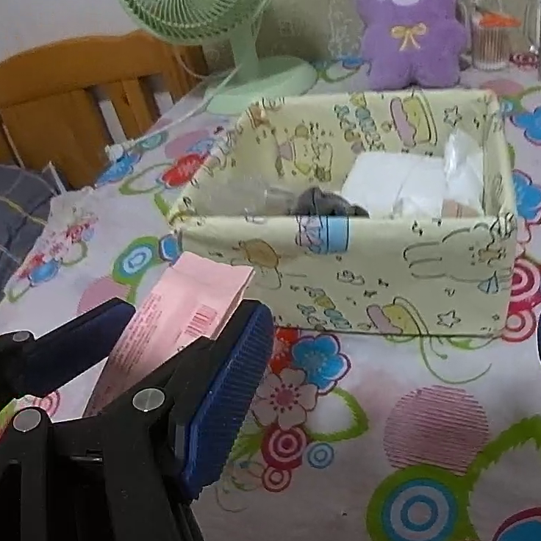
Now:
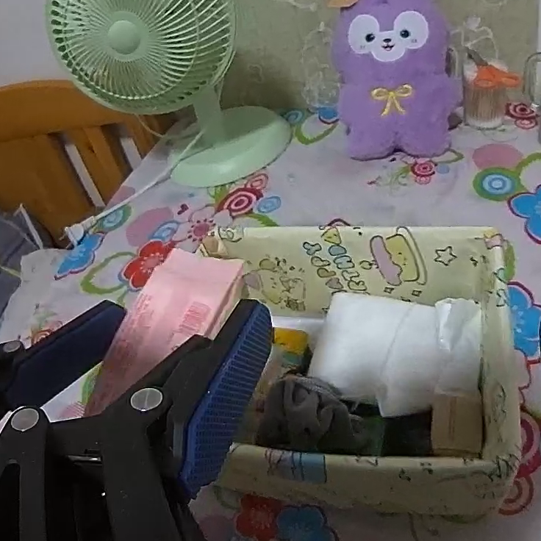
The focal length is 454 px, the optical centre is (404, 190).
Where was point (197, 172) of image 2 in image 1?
[232, 102]
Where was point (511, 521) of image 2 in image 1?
[517, 349]
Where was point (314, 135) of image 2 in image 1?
[338, 76]
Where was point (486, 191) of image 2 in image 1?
hidden
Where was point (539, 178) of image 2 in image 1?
[537, 103]
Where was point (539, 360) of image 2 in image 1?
[537, 223]
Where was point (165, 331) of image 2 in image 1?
moved
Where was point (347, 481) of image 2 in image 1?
[366, 246]
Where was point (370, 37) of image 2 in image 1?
out of view
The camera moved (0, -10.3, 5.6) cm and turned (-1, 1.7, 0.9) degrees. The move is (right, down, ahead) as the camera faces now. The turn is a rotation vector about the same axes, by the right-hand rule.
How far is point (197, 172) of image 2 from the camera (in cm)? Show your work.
Same point in image 1: (232, 102)
Lens distortion: too large to triangulate
Depth by eye ≈ 50.3 cm
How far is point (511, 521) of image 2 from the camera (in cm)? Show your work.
Same point in image 1: (517, 349)
Lens distortion: too large to triangulate
Depth by eye ≈ 20.9 cm
